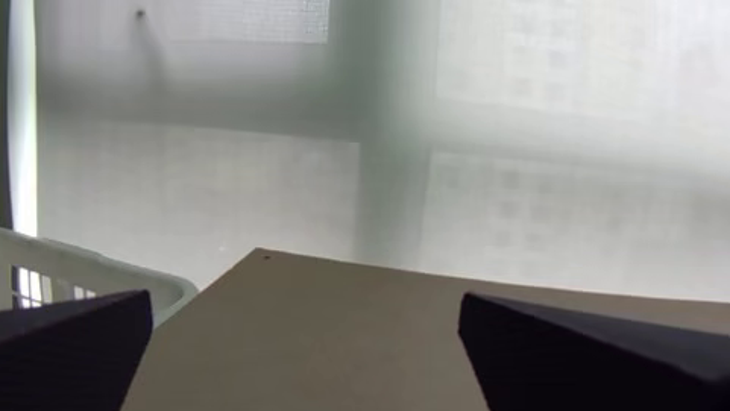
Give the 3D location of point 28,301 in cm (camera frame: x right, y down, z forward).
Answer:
(-42.4, 13.0, 56.0)

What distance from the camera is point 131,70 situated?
0.624m

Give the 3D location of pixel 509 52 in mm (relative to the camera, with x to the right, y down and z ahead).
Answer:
(171, -175, 575)

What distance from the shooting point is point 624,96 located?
570 millimetres

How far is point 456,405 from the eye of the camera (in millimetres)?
338

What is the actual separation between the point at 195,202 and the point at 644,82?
59.2 cm

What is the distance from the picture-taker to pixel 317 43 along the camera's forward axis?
0.595 m

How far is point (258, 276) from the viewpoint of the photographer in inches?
20.58

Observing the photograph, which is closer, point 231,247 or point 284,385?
point 284,385

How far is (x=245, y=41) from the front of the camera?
1.972ft

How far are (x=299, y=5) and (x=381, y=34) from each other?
0.104 meters

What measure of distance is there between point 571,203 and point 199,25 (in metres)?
0.511

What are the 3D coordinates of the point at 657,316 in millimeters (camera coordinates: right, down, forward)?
(310, 119, 481)

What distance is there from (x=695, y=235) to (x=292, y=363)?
54.6 centimetres

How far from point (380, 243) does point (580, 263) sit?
0.849 ft

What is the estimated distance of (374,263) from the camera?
0.655 metres

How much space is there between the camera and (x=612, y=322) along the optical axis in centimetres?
7.5

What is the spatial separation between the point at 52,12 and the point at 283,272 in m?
0.504

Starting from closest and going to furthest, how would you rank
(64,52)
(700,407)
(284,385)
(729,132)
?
(700,407)
(284,385)
(729,132)
(64,52)

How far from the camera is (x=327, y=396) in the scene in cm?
33.6

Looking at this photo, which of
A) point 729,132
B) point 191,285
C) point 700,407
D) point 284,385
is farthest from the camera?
point 729,132

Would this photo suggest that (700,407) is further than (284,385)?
No

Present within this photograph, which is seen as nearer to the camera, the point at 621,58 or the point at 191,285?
the point at 191,285
